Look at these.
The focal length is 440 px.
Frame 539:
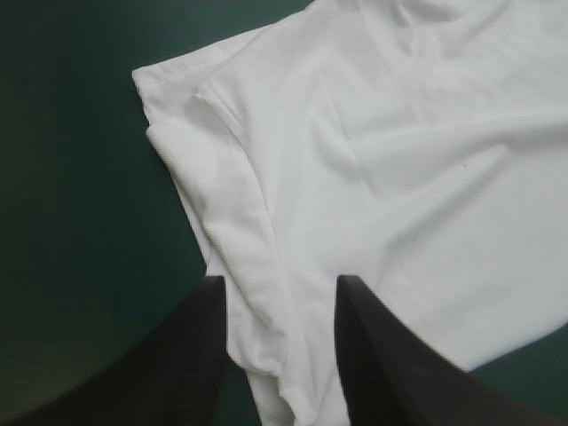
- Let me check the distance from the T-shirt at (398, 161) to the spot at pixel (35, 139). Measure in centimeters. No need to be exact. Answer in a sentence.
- The 3D distance between the T-shirt at (398, 161) and the spot at pixel (35, 139) comes to 28 centimeters.
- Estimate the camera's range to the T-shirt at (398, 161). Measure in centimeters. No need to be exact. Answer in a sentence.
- The distance between the lens and the T-shirt at (398, 161) is 35 centimeters.
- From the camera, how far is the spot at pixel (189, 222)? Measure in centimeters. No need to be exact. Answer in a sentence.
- The camera sees the spot at pixel (189, 222) at a depth of 33 centimeters.
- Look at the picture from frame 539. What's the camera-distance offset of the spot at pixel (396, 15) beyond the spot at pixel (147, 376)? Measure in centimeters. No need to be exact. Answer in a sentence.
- Along the depth axis, the spot at pixel (396, 15) lies beyond the spot at pixel (147, 376) by 32 centimeters.
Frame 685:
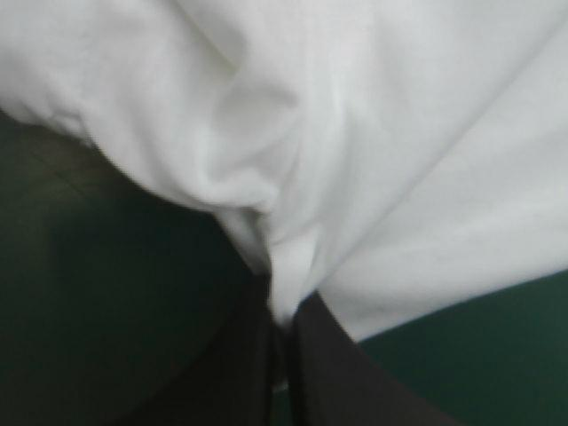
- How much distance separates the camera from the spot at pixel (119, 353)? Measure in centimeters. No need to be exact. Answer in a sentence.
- Looking through the camera, the spot at pixel (119, 353) is about 11 centimeters away.
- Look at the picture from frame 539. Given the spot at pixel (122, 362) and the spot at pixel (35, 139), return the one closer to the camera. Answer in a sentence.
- Between the spot at pixel (122, 362) and the spot at pixel (35, 139), the one that comes first in depth is the spot at pixel (122, 362).
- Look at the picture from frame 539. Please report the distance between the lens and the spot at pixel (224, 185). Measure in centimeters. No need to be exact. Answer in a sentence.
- The camera depth at the spot at pixel (224, 185) is 33 centimeters.
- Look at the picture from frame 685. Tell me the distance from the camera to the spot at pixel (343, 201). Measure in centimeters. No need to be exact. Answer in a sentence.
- Looking through the camera, the spot at pixel (343, 201) is about 10 centimeters away.
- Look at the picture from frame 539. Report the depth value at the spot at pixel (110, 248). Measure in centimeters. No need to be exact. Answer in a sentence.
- The spot at pixel (110, 248) appears at a camera distance of 32 centimeters.
